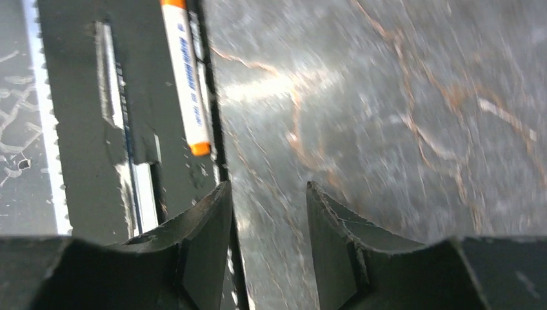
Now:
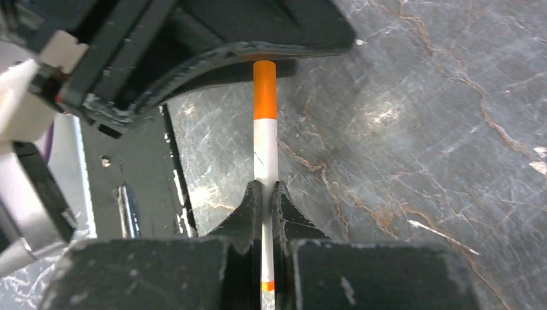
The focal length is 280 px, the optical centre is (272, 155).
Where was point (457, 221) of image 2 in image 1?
[525, 104]
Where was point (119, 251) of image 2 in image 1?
on the gripper
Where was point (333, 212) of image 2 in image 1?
[401, 86]
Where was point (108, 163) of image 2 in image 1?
out of view
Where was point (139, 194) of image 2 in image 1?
[132, 38]
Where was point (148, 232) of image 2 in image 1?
[142, 90]
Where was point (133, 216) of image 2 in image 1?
[120, 66]
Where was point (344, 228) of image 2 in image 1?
[410, 104]
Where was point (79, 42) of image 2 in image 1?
out of view
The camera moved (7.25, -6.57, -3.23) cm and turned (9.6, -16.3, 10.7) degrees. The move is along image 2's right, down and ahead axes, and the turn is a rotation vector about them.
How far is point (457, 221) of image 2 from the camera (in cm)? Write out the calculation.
Same point in image 1: (525, 104)
Lens distortion: small
With the camera's turn undone = (525, 104) rotated by (-9.6, 16.3, -10.7) degrees = (692, 70)
Disparity in x = 692 - 457 = 235 px
Pixels from centre = 692 - 272 = 420 px
Depth = (focal length × move right - pixels from centre × move ahead) / disparity = (280 × 7.25 - 420 × (-3.23)) / 235 = (2030 - (-1356.6)) / 235 = 3386.6 / 235 = 14.4 cm
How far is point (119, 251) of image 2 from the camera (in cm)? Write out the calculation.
Same point in image 1: it moves with the camera, so can't triangulate
Depth by eye ≈ 3.3 cm
